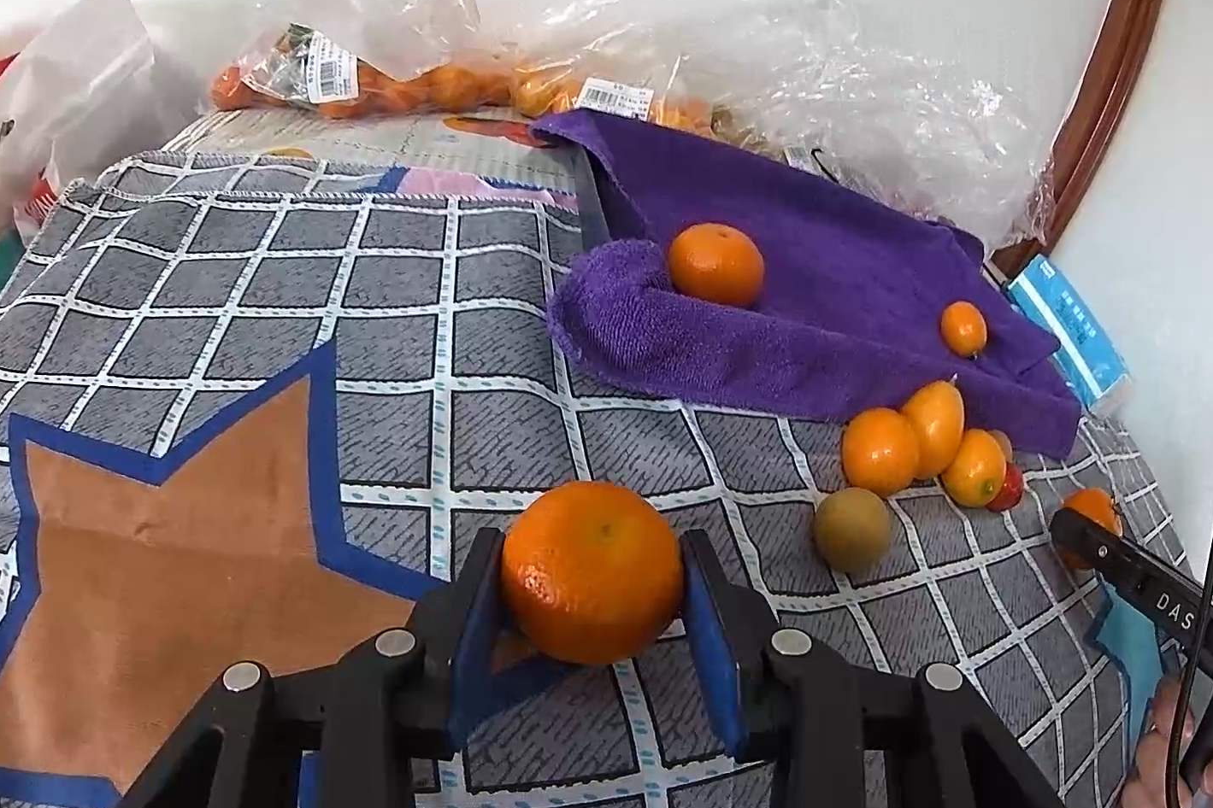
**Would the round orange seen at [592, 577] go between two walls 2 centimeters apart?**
no

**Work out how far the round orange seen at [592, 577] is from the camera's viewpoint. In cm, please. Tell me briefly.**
It's 9.6 centimeters away.

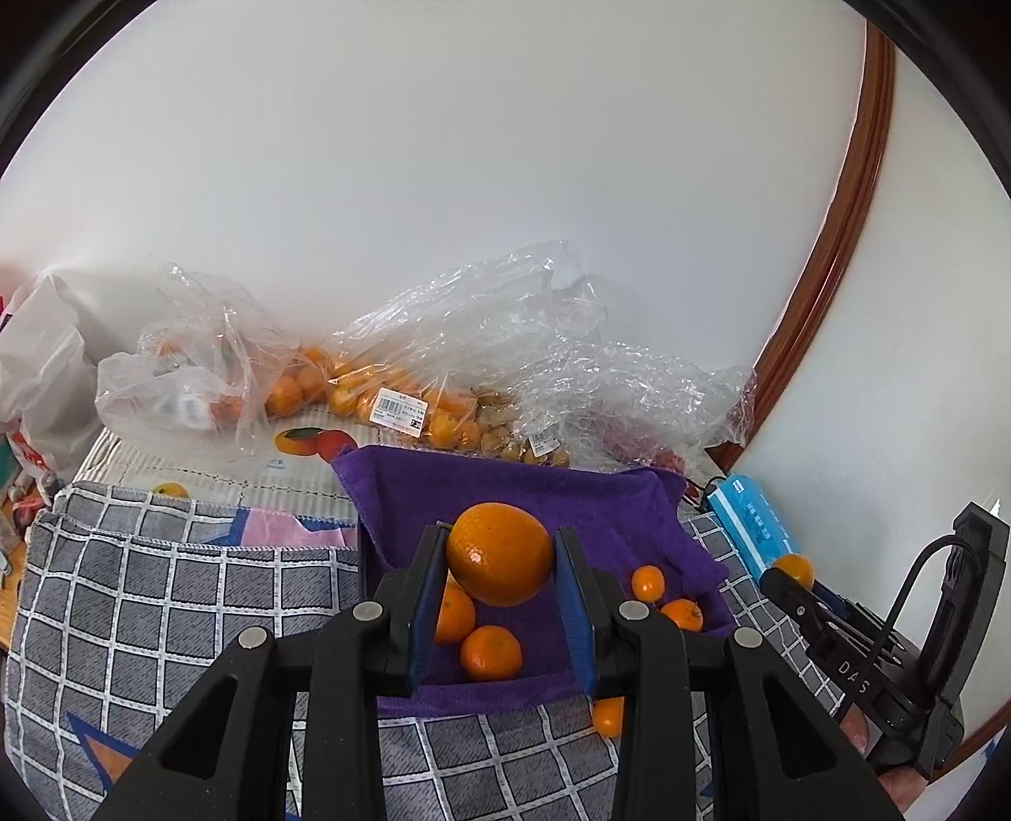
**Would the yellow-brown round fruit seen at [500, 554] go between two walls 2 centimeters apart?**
no

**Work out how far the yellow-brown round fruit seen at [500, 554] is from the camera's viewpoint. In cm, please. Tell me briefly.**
It's 10.5 centimeters away.

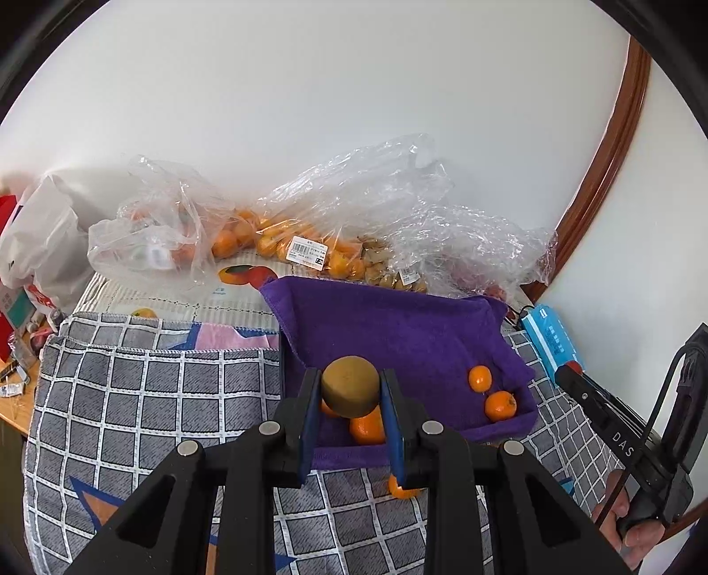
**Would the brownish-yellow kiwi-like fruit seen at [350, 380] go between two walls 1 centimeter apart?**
no

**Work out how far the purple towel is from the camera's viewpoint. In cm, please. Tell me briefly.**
It's 36.8 centimeters away.

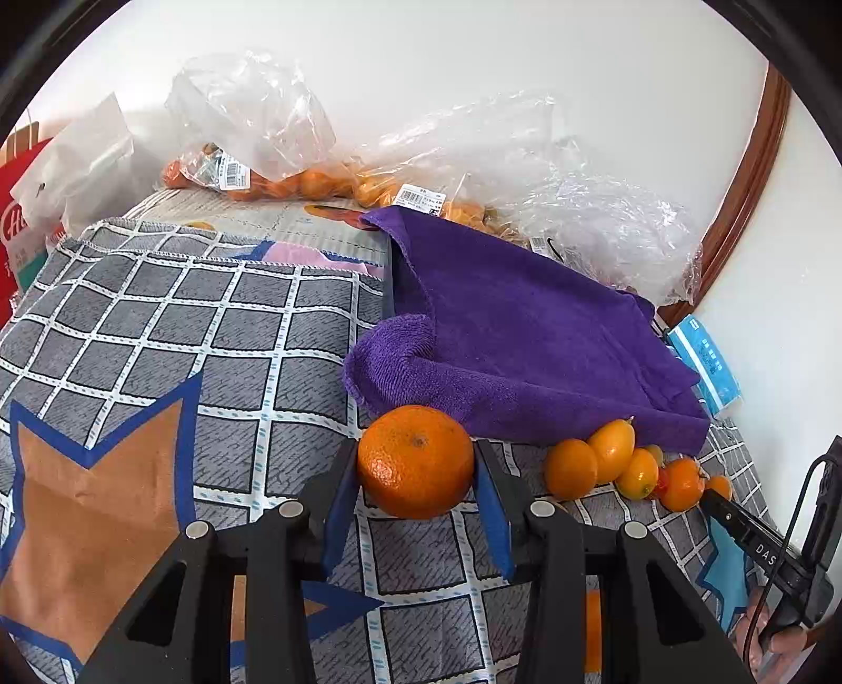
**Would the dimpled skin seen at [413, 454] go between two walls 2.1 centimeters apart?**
no

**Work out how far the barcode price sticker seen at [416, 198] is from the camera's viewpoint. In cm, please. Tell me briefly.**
It's 33.4 centimeters away.

